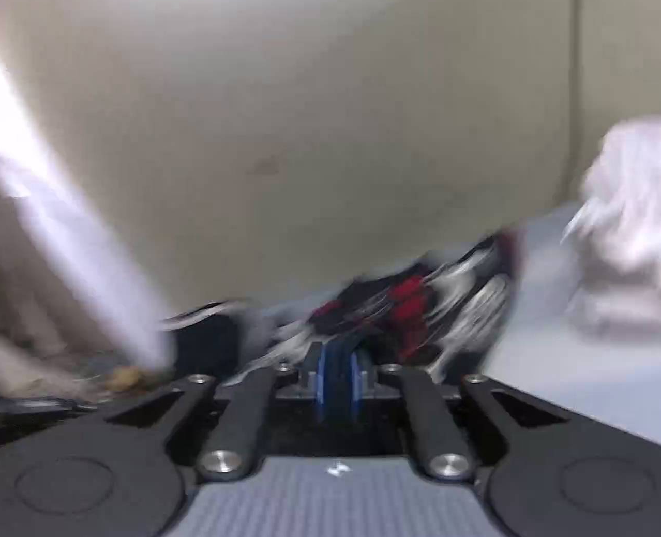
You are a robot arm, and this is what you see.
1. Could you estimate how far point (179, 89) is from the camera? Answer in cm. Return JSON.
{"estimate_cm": 45.9}
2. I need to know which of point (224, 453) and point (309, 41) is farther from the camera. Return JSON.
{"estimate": "point (309, 41)"}
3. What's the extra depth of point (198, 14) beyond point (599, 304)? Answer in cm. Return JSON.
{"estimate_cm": 15.8}
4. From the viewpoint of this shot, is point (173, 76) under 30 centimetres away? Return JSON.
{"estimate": false}
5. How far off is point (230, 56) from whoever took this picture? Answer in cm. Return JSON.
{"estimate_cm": 40.7}
